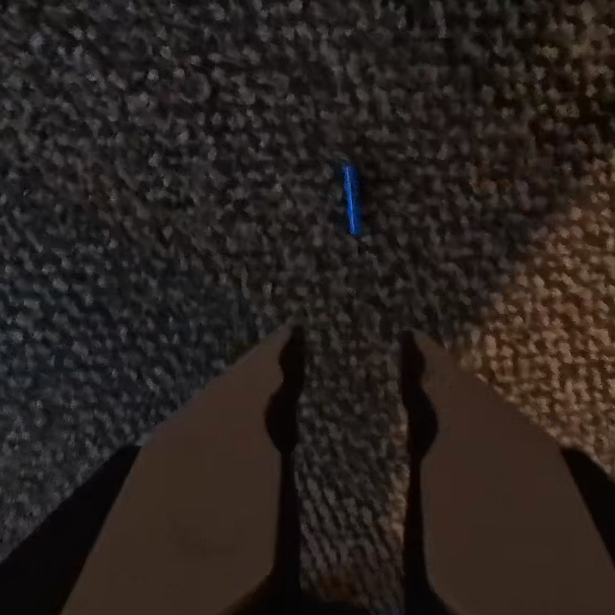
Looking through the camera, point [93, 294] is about 0.226 meters away.
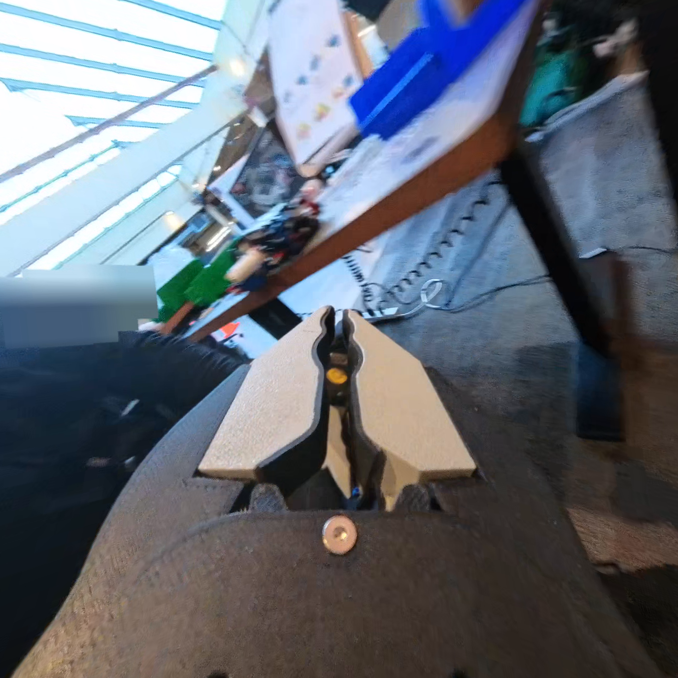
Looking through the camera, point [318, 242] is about 0.357 meters away.
